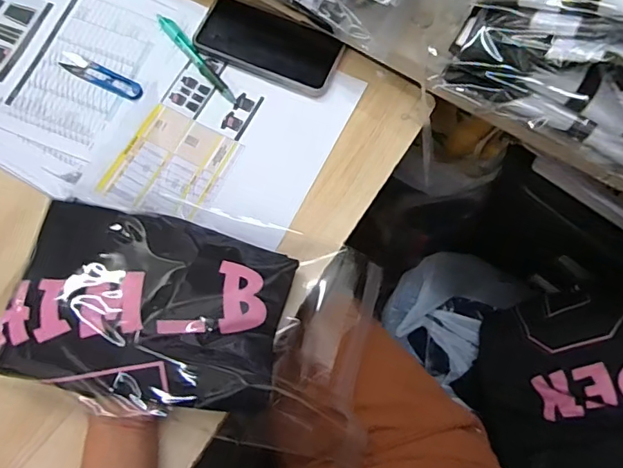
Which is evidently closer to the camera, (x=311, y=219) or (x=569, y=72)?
(x=569, y=72)

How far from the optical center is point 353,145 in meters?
0.56

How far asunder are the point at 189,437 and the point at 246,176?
0.27 m

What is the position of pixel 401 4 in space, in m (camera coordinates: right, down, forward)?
(0.094, -0.242, 0.534)

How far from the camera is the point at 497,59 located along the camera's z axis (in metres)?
0.44

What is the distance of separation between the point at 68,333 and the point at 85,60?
0.33 meters

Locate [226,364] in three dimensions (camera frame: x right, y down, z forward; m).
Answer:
(-0.075, 0.116, 0.426)

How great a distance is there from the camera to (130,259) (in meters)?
0.44

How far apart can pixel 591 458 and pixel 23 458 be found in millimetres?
692

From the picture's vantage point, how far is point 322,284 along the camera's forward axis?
19.83 inches

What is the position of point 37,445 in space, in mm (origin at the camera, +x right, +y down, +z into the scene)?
(-257, 199, 446)

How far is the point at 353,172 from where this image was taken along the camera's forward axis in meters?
0.55

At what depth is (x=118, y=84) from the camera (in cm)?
55.7

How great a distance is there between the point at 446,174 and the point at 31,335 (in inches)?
28.31

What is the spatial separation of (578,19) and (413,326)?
23.55 inches

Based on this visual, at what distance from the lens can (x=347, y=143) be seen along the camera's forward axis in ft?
1.82

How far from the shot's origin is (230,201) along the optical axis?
524 millimetres

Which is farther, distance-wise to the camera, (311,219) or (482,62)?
(311,219)

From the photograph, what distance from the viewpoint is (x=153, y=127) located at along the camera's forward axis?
54.9 centimetres

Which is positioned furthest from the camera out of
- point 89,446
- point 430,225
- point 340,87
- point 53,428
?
point 430,225

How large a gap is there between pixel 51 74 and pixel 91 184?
15.2 cm

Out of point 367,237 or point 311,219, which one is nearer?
point 311,219

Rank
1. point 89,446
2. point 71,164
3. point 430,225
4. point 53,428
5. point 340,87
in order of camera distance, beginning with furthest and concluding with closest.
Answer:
point 430,225, point 340,87, point 71,164, point 53,428, point 89,446
